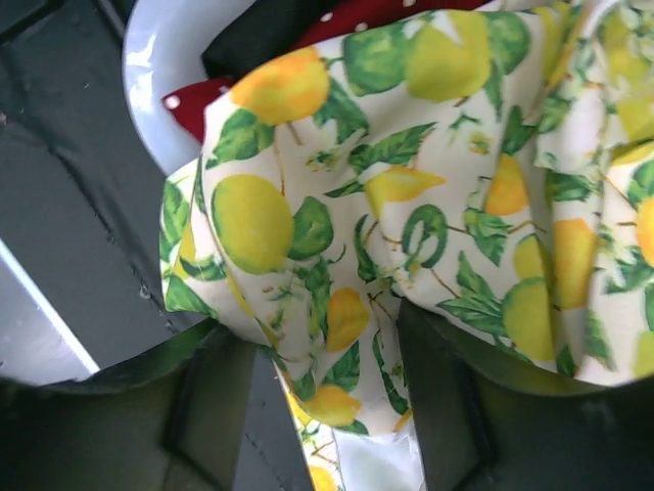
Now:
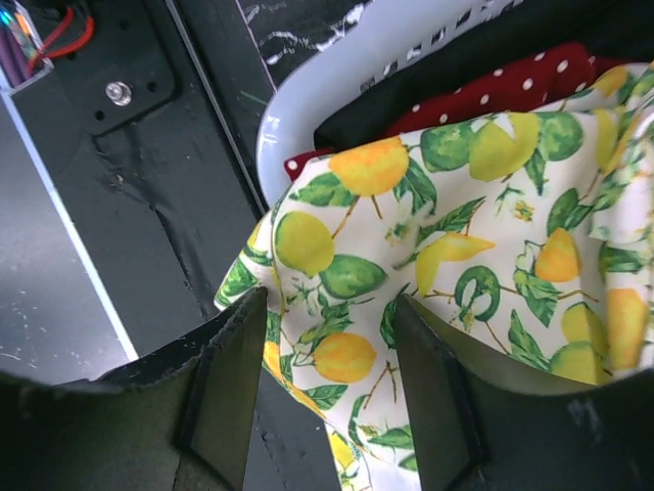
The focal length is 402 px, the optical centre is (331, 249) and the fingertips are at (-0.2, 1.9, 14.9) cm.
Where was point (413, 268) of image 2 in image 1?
[355, 208]
